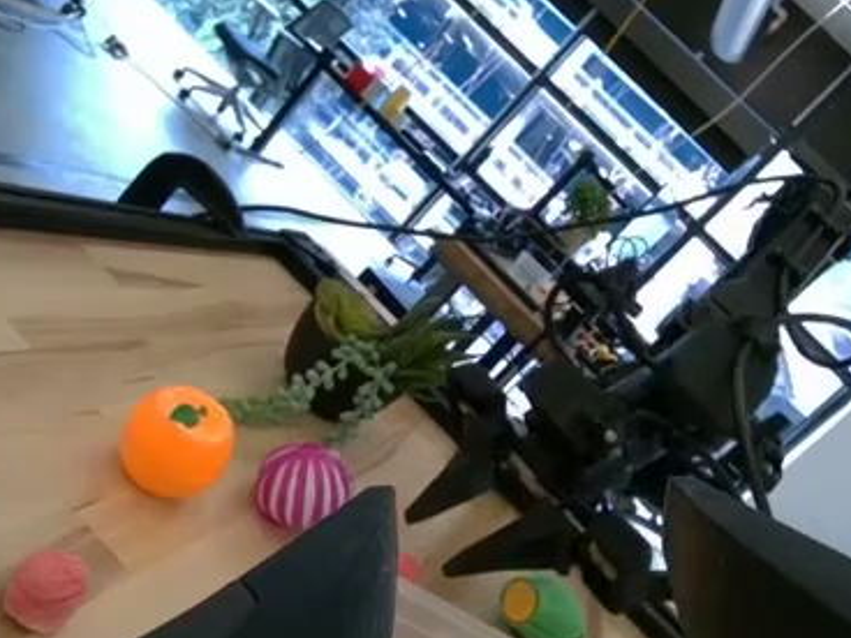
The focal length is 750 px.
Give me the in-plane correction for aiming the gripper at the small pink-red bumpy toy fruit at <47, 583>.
Left: 15.6 cm, then down: 10.0 cm.
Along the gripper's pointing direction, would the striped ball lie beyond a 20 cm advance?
Yes.
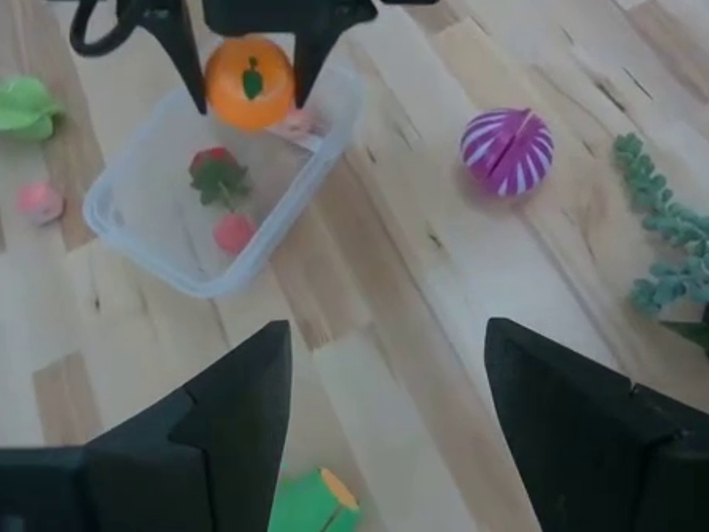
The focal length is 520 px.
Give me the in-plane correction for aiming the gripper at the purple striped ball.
Right: 8.4 cm, then up: 1.2 cm.
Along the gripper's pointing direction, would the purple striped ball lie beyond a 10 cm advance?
Yes.
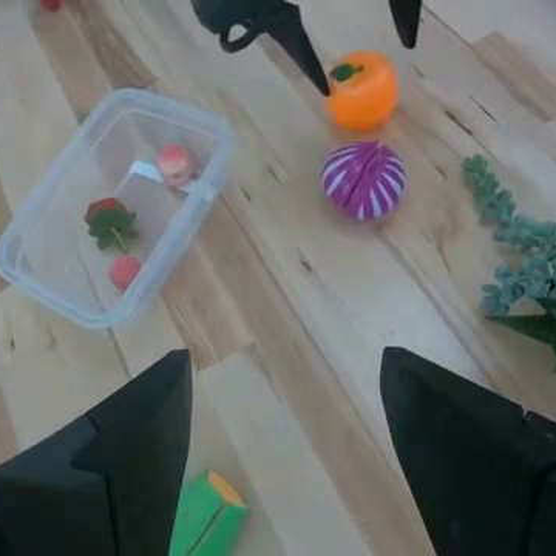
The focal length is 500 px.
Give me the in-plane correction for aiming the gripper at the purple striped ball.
Right: 6.9 cm, then up: 0.4 cm.
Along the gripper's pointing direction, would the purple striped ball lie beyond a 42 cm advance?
No.
